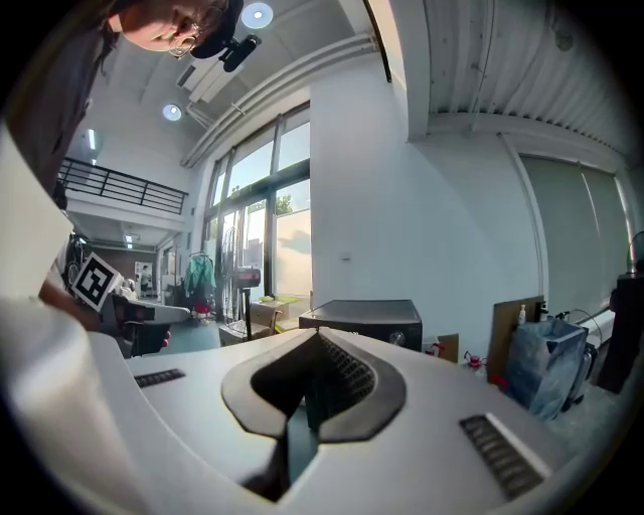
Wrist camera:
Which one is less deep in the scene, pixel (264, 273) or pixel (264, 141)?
pixel (264, 273)
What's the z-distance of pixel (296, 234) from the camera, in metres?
2.17
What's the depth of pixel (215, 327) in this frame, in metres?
2.38
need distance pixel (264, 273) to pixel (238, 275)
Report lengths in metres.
1.30
